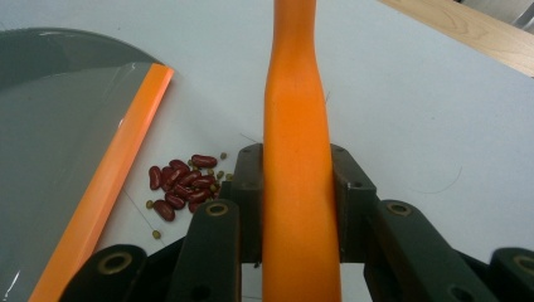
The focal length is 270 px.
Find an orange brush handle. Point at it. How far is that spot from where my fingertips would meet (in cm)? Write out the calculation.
Where the fingertips would meet: at (288, 166), depth ≈ 11.2 cm
Orange brush handle: at (301, 254), depth ≈ 7.4 cm
Forward = object depth - fingertip depth = 7.4 - 11.2 = -3.8 cm
Right of the fingertips ≈ 0.1 cm
Down from the fingertips ≈ 2.2 cm
Total distance = sqrt(forward^2 + right^2 + down^2) = sqrt((-3.8)^2 + 0.1^2 + 2.2^2) = 4.4 cm
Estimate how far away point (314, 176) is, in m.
0.086
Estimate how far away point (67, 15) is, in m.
0.269
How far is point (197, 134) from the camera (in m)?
0.201
